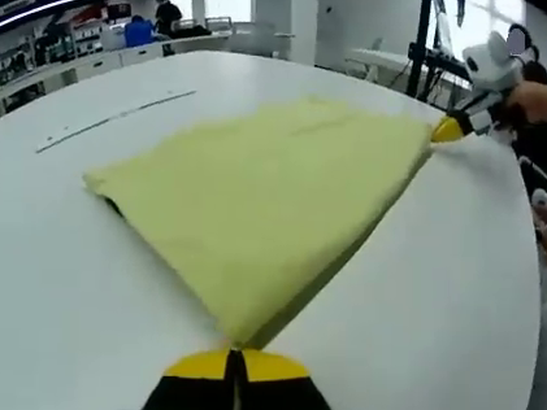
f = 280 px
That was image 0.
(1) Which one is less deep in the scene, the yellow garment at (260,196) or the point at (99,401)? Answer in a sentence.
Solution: The point at (99,401) is in front.
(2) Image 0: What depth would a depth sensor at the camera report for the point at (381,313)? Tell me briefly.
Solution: Depth: 5.5 in.
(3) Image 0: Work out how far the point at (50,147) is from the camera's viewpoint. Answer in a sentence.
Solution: Its depth is about 11.6 in.
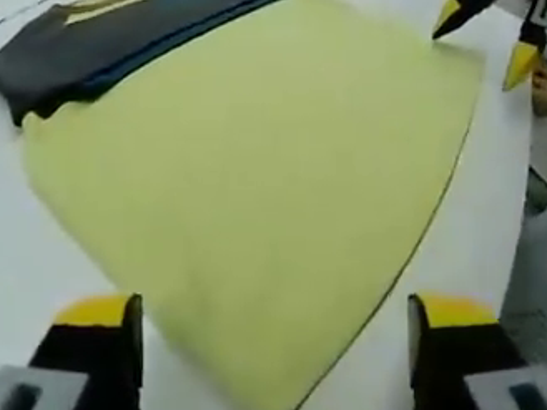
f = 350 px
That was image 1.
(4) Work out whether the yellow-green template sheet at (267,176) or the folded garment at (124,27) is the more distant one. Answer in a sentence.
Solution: The folded garment is the farther one.
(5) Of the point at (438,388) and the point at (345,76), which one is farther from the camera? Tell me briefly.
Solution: Looks like the point at (345,76).
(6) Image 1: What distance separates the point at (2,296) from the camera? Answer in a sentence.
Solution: I'd say 5.4 in.
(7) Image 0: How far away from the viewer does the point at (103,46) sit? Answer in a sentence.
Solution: It's roughly 79.0 in from the lens.
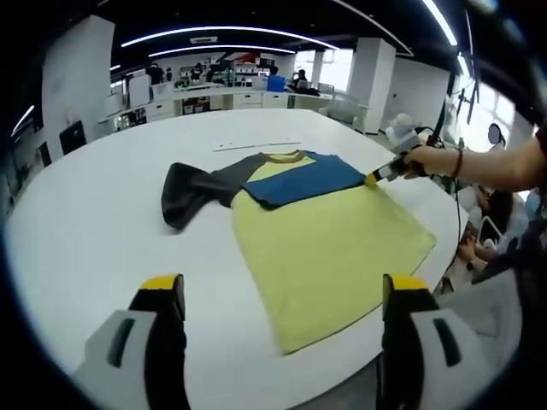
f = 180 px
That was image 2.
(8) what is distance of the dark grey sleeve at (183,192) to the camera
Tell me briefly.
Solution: Maybe 12.1 in.
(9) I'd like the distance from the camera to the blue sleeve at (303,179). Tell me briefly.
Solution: 15.9 in, roughly.
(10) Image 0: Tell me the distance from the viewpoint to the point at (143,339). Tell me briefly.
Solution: Roughly 4.7 in.
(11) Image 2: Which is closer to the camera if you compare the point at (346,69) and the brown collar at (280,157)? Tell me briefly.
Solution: the brown collar at (280,157)
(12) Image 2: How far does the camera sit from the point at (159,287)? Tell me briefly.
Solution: Estimated at 2.9 in.
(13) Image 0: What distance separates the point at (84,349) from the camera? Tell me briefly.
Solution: Maybe 4.2 in.
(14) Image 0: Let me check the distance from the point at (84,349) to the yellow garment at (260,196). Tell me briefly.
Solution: Straight line: 6.3 in.
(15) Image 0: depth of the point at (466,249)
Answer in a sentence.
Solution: I'd say 7.4 in.
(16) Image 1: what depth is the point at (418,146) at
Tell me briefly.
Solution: 8.6 in or so.
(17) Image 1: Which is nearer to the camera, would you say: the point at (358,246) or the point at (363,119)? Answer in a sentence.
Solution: That would be the point at (358,246).
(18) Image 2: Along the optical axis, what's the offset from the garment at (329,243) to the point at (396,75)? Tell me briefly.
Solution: 112.0 in more distance.
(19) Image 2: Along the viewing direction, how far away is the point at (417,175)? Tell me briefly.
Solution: Looks like 12.4 in.
